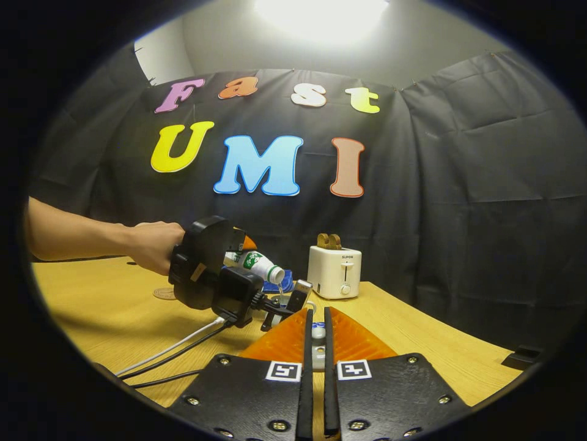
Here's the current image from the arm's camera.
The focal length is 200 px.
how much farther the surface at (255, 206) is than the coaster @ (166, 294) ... 35.8 cm
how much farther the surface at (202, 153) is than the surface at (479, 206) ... 36.4 cm
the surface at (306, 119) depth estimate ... 83.4 cm
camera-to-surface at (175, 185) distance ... 75.3 cm
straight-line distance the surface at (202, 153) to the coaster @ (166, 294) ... 67.9 cm
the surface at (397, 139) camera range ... 78.7 cm
